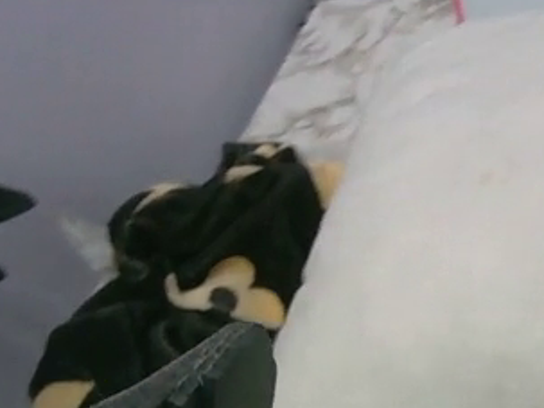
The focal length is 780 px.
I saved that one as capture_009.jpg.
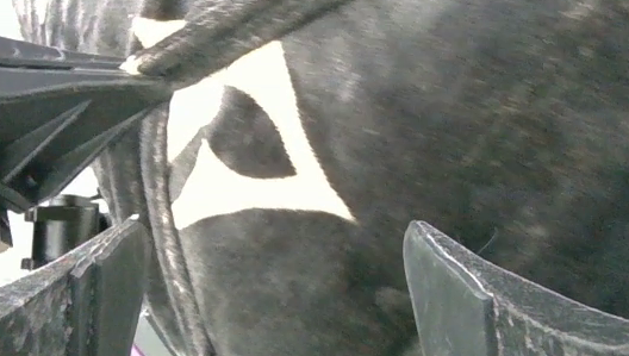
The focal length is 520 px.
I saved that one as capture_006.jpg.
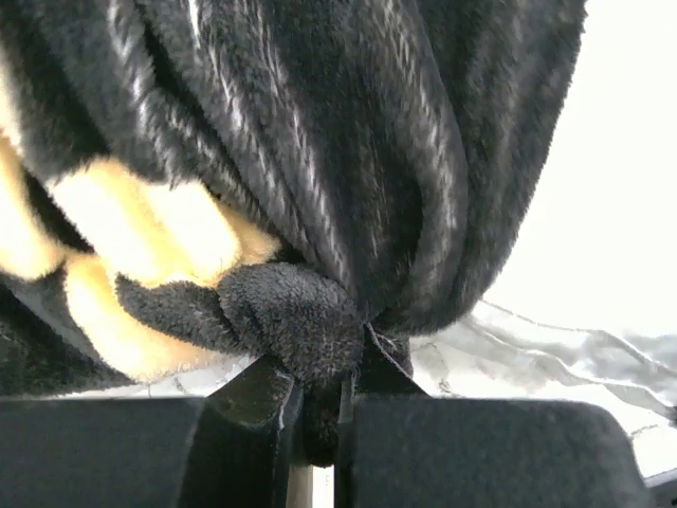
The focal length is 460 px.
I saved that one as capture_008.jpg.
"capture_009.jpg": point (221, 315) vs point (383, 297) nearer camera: point (383, 297)
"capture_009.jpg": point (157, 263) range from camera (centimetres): 68
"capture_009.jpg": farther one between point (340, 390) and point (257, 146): point (257, 146)
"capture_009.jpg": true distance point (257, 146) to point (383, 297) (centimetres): 57
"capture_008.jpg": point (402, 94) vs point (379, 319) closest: point (402, 94)
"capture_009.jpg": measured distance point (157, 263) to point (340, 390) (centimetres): 36
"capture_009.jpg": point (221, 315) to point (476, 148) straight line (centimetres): 36
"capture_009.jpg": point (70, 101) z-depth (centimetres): 91
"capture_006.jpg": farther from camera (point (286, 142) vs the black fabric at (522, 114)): point (286, 142)
